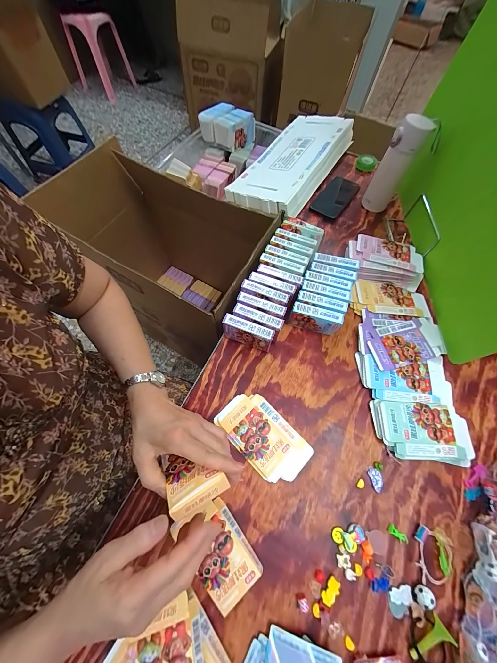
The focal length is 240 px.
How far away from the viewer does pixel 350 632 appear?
0.314 metres

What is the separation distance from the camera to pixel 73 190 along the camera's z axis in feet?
2.500

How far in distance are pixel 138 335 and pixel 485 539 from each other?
59.4cm

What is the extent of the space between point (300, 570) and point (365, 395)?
0.931 feet

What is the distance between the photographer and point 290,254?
19.13 inches

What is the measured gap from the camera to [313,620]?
0.314 m

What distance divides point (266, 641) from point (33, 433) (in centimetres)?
38.4

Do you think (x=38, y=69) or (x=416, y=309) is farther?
(x=38, y=69)

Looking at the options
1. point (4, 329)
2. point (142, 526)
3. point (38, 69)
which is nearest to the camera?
point (4, 329)

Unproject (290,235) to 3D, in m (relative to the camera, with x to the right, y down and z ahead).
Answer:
(0.090, -0.206, 0.510)

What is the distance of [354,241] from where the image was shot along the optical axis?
22.34 inches

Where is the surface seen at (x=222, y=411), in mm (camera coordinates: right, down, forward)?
(-45, 138, 409)

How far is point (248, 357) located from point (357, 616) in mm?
393

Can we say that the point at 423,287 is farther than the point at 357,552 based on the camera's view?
Yes

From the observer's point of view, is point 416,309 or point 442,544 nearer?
point 442,544

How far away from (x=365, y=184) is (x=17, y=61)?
5.455ft

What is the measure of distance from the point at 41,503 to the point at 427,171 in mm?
976

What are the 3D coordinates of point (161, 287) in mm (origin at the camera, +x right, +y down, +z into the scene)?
(-176, -90, 483)

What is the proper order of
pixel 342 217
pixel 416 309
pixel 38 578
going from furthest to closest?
pixel 342 217 → pixel 416 309 → pixel 38 578

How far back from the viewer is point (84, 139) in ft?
5.435

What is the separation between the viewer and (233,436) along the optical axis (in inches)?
15.62

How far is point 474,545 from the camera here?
35.8 cm

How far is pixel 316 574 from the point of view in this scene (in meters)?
0.335
